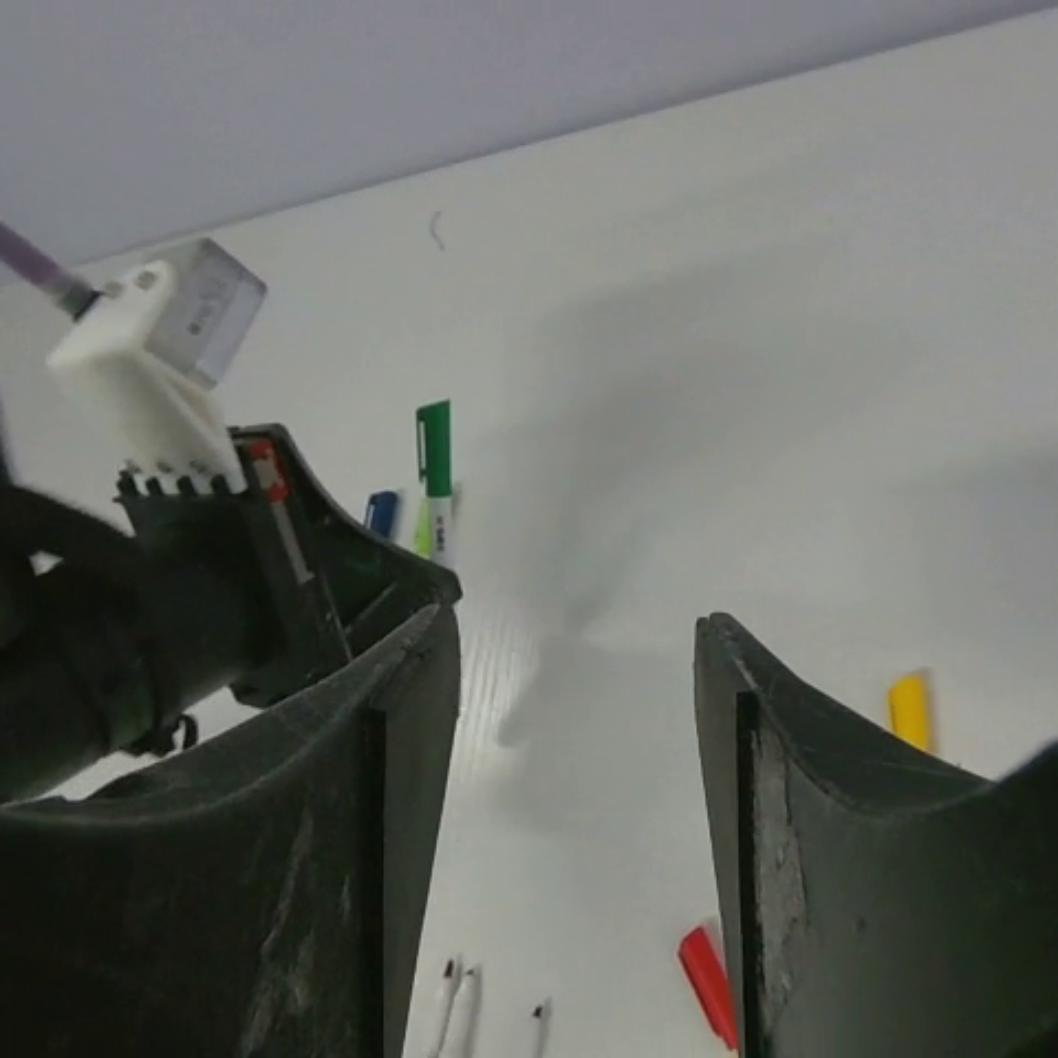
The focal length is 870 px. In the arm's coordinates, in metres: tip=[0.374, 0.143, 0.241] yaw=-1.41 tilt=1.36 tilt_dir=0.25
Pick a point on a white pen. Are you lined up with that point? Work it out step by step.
White pen: at (455, 964)
Going straight down, the gripper lands at: (823, 805)
Gap right in the image ≈ -0.160 m
Gap up in the image ≈ -0.057 m
Image right, in the arm's axes = (cos(yaw), sin(yaw)) = (cos(-1.41), sin(-1.41)) = (0.160, -0.987)
Image up, in the arm's axes = (-sin(yaw), cos(yaw)) = (0.987, 0.160)
Move = gap right × image right + gap up × image up = -0.160 × (0.160, -0.987) + (-0.057) × (0.987, 0.160) = (-0.082, 0.149) m
Target = tip + move = (0.374, 0.143) + (-0.082, 0.149) = (0.292, 0.292) m
Length of the move = √((-0.082)² + 0.149²) = 0.170 m
Lined up (within 0.02 m)? 0.170 ≥ 0.02, so no
